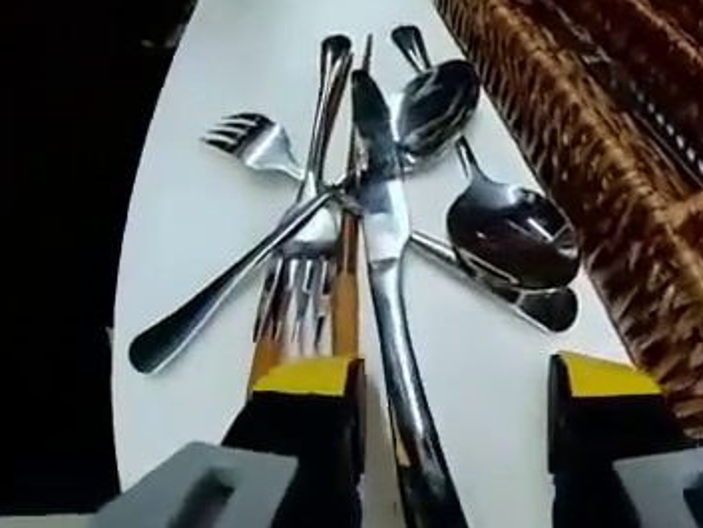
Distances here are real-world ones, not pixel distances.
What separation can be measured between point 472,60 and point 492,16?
4.4 cm

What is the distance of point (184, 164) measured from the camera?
215 millimetres

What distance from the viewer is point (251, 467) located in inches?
2.80

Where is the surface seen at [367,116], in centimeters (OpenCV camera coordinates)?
(0.6, -7.0, 19.2)

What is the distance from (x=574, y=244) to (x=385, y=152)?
3.66 inches

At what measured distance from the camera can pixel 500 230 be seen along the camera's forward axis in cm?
13.4

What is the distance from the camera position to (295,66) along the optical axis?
24.2 cm

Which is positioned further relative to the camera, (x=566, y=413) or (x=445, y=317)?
(x=445, y=317)

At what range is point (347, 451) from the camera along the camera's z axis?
0.083 metres

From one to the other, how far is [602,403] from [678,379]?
4.3 centimetres

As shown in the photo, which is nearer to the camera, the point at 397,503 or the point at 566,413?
the point at 566,413

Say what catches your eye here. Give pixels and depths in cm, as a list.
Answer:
- knife (389, 301): 15.5 cm

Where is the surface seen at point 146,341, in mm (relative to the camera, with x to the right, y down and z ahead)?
(-85, 35, 157)

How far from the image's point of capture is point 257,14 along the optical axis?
290 millimetres

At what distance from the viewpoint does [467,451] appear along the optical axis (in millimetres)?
125

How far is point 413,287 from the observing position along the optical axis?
0.157m

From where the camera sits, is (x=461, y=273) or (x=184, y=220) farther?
(x=184, y=220)

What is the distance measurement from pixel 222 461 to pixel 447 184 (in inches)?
5.68
